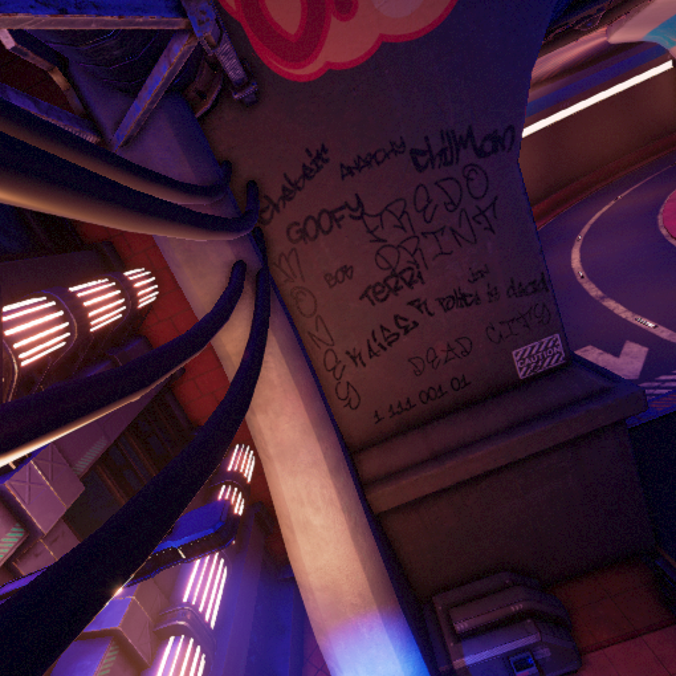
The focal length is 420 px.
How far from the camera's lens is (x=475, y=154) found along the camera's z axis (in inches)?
277

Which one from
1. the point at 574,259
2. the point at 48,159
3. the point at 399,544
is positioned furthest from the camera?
the point at 574,259

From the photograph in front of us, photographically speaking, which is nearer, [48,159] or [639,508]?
[48,159]

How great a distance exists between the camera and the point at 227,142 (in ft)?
22.2

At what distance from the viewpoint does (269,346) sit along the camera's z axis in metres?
5.92

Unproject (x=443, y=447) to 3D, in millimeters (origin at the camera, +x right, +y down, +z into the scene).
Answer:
(1989, 2084, 8017)

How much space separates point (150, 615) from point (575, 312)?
844 inches

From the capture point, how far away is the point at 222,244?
5553 mm

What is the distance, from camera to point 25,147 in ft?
3.75

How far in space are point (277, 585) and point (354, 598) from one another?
22.9 feet

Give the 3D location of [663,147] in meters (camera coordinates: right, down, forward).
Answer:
(35.51, -20.70, 47.97)

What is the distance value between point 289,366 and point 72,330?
3118mm

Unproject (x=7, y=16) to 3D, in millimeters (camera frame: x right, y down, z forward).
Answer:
(-1888, -1828, 2443)

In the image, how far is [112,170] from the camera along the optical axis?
2.32 meters

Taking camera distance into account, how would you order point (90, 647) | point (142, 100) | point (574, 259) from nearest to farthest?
point (142, 100), point (90, 647), point (574, 259)

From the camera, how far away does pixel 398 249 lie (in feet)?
24.2

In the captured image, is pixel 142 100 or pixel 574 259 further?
pixel 574 259

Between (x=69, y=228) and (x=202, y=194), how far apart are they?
5.77 metres

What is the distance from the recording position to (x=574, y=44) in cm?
2723

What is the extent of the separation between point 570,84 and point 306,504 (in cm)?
5075

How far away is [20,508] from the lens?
449 cm

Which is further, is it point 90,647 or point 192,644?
point 192,644

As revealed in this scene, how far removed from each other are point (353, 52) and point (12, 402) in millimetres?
6999
